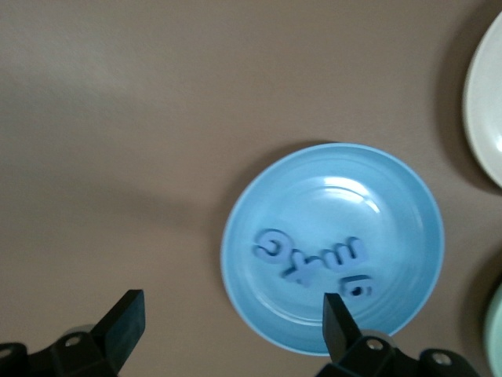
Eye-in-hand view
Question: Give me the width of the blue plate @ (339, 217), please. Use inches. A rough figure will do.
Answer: Approximately 8in.

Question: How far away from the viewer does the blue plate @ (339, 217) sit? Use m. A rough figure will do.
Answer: Approximately 0.28m.

